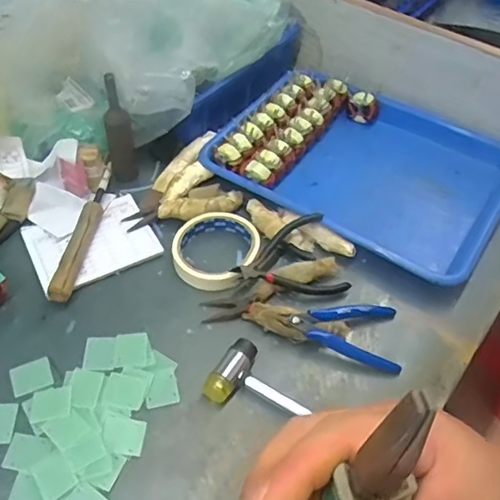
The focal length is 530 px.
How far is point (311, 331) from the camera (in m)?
0.50
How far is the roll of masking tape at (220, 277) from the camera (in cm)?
56.7
